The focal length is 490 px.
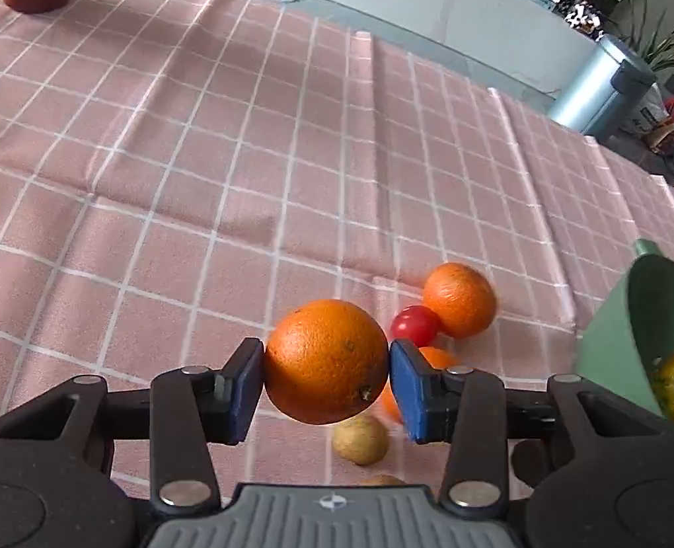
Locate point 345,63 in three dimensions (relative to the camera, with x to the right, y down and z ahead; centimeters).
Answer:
(0.8, -20.5, 45.1)

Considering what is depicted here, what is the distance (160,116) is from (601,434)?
32.2 centimetres

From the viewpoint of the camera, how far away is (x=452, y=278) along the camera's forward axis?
28.2 centimetres

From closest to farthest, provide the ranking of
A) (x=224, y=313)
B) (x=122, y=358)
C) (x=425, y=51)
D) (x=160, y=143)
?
(x=122, y=358), (x=224, y=313), (x=160, y=143), (x=425, y=51)

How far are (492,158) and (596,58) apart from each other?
1.338m

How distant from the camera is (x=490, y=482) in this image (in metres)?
0.066

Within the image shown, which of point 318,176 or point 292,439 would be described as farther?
point 318,176

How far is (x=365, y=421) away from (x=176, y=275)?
12.2 centimetres

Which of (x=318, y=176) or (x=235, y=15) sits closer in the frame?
(x=318, y=176)

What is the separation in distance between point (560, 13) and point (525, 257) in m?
1.716

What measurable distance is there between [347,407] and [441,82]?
461 mm

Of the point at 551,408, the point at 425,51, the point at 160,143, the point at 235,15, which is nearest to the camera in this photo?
the point at 551,408

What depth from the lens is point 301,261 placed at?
0.290 m

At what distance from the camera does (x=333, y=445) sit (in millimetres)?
234

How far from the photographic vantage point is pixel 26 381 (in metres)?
0.189

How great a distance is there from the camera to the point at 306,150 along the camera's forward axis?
1.157 feet

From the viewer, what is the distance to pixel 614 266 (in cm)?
43.6

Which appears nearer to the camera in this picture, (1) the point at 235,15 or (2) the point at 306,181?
(2) the point at 306,181

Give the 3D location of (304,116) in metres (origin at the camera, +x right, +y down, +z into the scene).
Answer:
(-0.025, -0.124, 0.375)

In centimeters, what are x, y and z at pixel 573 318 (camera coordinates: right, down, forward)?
(18.5, 3.8, 35.5)

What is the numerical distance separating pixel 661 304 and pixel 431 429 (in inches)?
13.59

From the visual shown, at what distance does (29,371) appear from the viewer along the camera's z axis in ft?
0.632

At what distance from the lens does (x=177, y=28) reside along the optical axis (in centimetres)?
38.4
